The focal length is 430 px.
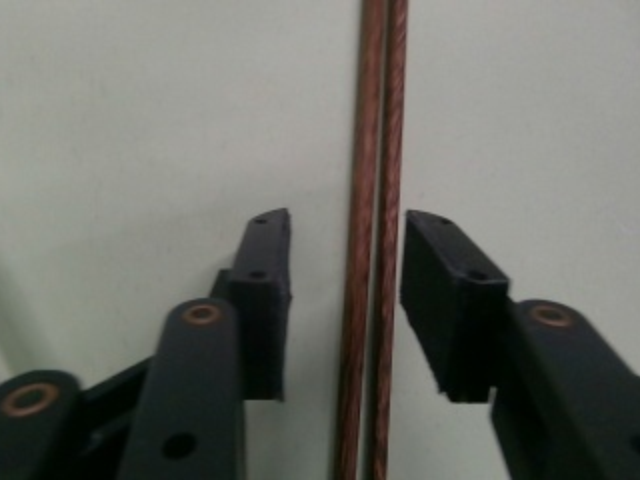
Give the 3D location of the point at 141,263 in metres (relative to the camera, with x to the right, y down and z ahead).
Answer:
(-0.040, 0.005, 0.096)

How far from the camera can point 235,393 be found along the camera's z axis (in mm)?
55

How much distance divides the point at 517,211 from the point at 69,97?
0.14 meters

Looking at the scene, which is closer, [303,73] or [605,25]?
[303,73]

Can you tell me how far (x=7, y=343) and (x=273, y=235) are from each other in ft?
0.19

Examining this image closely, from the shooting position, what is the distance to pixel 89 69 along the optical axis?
0.10 m

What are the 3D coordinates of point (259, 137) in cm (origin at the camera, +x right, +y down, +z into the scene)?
(-1.6, -2.8, 11.6)

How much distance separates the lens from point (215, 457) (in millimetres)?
46

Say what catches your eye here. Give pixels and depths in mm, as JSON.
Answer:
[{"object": "chopsticks", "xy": [375, 151], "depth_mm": 129}]

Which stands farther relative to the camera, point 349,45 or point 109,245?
point 349,45

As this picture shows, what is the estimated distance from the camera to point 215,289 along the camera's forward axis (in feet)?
0.29

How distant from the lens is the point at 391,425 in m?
0.11

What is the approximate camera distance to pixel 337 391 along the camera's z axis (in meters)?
0.11

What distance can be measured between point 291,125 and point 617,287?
13.8 centimetres

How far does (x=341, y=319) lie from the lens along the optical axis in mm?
113

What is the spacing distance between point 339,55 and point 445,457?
0.12m

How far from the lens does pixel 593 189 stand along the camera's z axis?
0.572 feet
